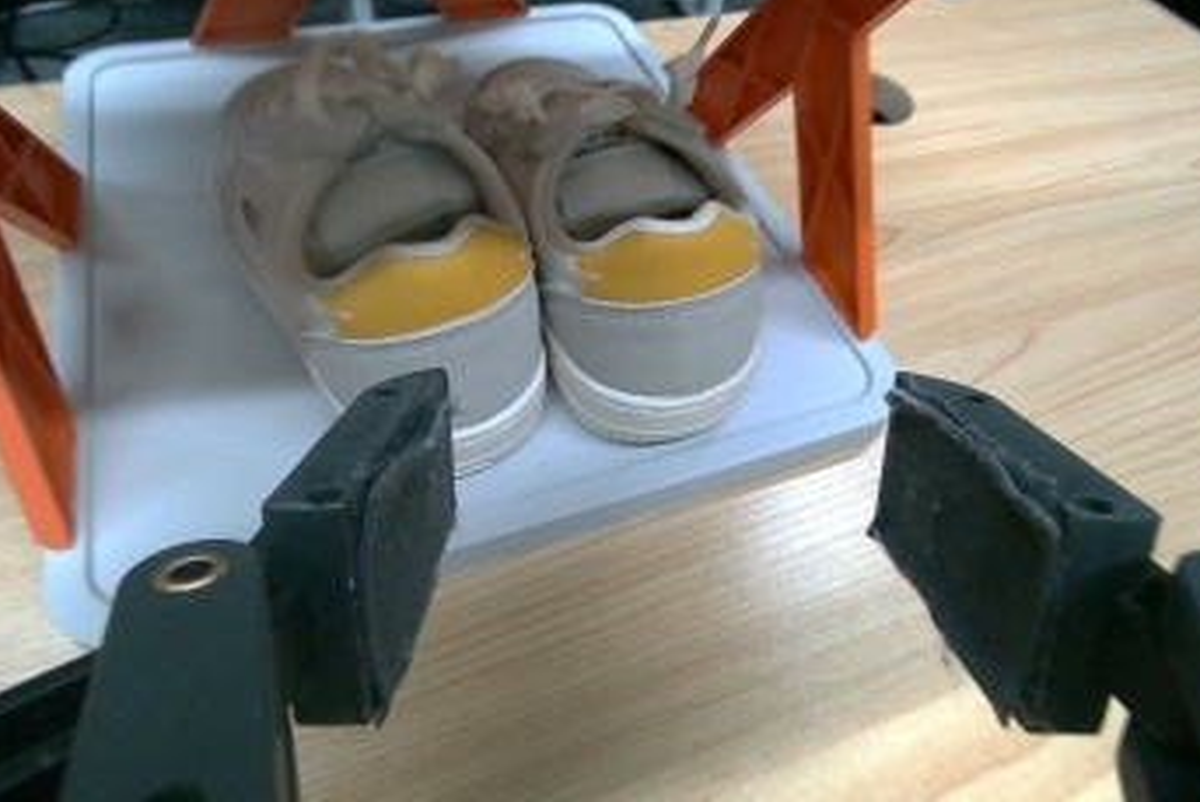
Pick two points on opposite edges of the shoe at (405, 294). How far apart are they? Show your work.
Physical span: about 11.5 cm
Edge pixels: (300, 60), (482, 465)
Apparent span = sqrt((482 - 300)^2 + (465 - 60)^2) = 444 px
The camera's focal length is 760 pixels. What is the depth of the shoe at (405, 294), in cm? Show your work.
Distance from the camera = focal length * physical span / apparent span = 760 * 11.5 / 444 = 19.7 cm
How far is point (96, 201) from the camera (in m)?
0.256
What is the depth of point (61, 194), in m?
0.237
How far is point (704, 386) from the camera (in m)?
0.198
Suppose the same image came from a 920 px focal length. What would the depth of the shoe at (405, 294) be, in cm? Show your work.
Distance from the camera = focal length * physical span / apparent span = 920 * 11.5 / 444 = 23.8 cm
